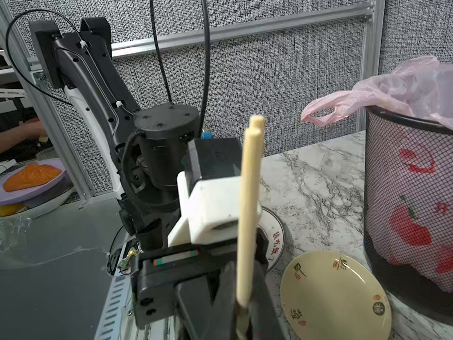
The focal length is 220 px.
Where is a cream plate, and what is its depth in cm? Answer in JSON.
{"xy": [335, 303], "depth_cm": 33.9}
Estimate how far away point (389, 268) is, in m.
0.34
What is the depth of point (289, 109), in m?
0.82
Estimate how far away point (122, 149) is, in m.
0.26
